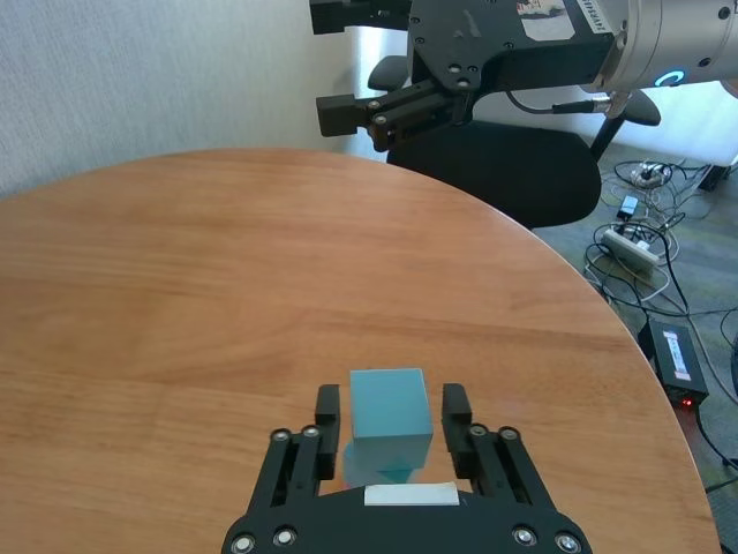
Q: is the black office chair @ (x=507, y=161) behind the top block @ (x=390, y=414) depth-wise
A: Yes
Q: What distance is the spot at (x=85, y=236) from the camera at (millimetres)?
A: 385 mm
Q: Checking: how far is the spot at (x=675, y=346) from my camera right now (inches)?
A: 47 in
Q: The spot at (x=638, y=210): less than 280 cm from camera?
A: Yes
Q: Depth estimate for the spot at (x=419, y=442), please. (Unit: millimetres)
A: 164 mm
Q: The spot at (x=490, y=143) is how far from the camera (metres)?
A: 1.23 m
